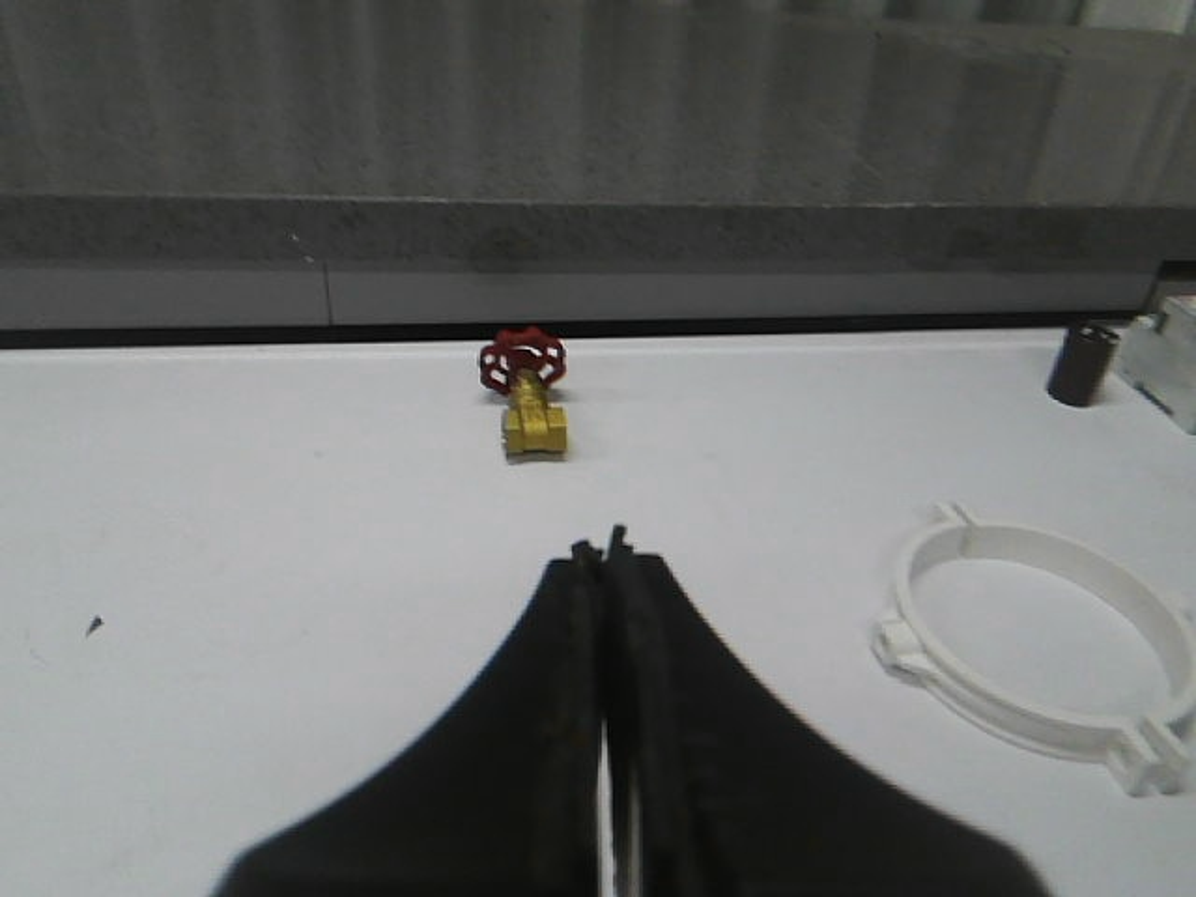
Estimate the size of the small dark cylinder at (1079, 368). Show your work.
Real size ≈ 5.1 cm
Edge pixels: (1065, 402), (1098, 326)
Apparent size = √((1098 - 1065)² + (402 - 326)²) = 83 px
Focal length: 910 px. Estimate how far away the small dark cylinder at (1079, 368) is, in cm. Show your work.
Depth = focal length × real size / apparent size = 910 × 5.1 / 83 = 55.9 cm
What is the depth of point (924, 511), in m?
0.489
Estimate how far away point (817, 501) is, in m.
0.489
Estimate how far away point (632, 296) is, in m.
0.613
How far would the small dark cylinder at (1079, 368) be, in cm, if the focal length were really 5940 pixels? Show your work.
Depth = focal length × real size / apparent size = 5940 × 5.1 / 83 = 365.0 cm
